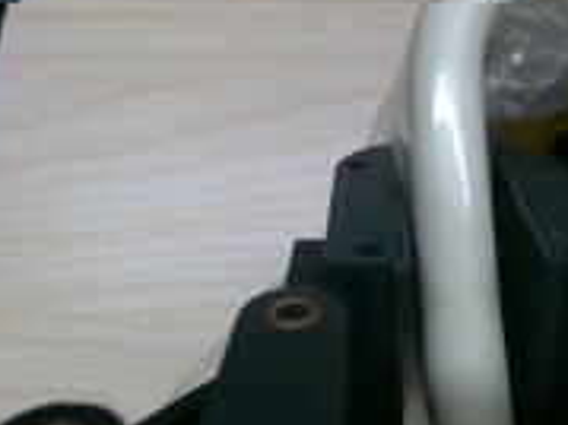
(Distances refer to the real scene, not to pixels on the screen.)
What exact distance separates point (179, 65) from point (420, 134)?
18.7 cm

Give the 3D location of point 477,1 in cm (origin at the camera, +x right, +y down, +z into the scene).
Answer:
(2.7, -3.0, 9.3)

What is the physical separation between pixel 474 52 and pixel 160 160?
0.18m

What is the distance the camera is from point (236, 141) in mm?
251

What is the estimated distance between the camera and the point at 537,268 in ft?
0.26

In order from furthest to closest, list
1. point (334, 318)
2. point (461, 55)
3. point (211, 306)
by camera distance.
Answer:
point (211, 306)
point (461, 55)
point (334, 318)

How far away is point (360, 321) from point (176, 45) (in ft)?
0.68

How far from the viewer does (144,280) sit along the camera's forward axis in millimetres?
244

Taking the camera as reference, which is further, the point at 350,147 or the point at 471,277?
the point at 350,147

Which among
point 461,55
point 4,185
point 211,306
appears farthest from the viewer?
point 4,185

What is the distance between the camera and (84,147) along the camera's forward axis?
0.854 feet

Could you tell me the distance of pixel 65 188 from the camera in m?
0.26

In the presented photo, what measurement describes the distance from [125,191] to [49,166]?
3.0 cm

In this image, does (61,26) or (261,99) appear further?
(61,26)

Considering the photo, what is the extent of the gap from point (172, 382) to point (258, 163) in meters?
0.08

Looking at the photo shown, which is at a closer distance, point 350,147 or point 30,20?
point 350,147

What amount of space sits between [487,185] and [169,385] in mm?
168

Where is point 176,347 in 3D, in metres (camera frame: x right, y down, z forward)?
(-0.034, 0.043, 0.236)

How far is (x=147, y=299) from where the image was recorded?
0.794ft

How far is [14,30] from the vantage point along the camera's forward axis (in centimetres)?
27.8

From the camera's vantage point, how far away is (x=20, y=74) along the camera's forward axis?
0.27 meters

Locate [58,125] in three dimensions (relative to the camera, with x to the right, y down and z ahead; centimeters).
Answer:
(-8.1, -3.3, 26.4)

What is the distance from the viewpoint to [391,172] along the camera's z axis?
102 millimetres
